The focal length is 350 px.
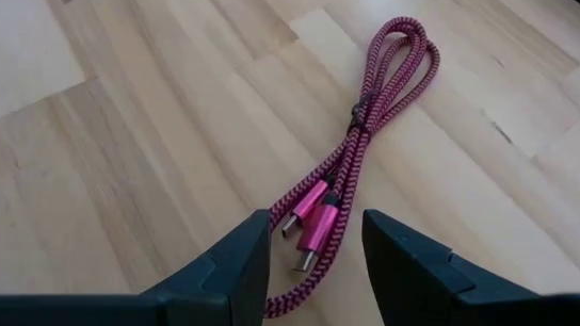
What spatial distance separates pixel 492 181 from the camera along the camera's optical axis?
146mm

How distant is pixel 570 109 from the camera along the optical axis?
0.166 metres

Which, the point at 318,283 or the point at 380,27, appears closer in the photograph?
the point at 318,283

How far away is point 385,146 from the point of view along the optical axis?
0.149 meters

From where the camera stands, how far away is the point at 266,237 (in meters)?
0.086

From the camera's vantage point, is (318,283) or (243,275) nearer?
(243,275)

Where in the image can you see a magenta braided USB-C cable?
(370, 103)

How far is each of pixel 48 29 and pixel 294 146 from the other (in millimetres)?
133

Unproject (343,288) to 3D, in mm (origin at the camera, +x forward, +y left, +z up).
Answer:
(123, -19, -45)

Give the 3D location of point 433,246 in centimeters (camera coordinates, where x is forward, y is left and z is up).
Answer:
(7.8, -3.3, -1.9)

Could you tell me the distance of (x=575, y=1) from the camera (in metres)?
0.199

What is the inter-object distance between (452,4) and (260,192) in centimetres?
15.3

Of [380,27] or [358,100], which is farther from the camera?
[380,27]

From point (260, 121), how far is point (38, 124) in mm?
93

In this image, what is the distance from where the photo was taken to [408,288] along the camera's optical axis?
75 mm

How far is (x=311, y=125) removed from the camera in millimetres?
151

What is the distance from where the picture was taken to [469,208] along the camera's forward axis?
14.0 centimetres

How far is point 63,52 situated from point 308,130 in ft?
0.394
